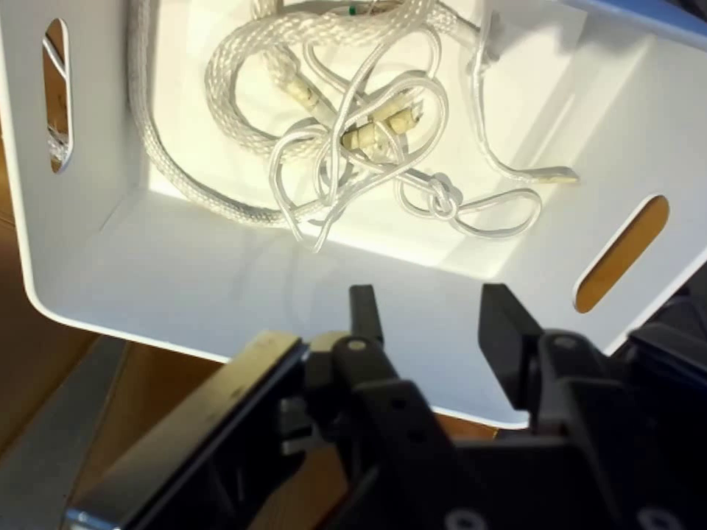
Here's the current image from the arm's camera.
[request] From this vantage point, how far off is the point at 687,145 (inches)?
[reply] It's roughly 12.8 inches from the lens.
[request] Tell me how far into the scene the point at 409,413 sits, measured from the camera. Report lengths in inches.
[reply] About 3.7 inches from the camera.
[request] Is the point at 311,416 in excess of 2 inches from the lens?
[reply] yes
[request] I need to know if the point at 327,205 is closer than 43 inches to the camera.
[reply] yes
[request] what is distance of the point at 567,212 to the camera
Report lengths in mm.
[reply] Estimated at 426 millimeters.
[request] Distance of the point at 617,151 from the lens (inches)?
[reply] 15.2 inches from the camera.
